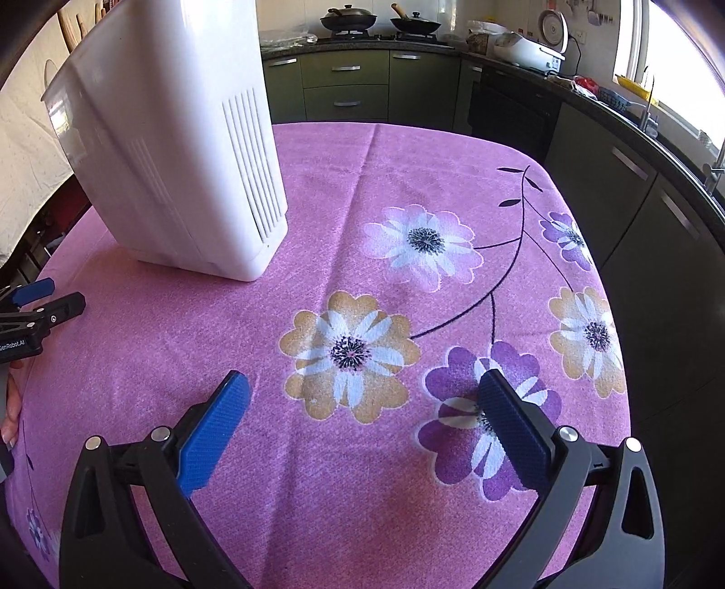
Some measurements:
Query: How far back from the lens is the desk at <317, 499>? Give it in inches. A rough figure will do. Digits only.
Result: 3
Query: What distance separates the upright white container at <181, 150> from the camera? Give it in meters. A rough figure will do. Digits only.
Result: 0.08
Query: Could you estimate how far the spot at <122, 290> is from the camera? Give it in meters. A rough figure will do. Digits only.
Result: 0.15
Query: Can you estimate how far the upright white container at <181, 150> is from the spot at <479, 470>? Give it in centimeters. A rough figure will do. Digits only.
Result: 17
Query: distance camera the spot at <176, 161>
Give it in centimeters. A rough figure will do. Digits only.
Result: 8
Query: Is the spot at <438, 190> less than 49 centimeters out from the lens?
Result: Yes
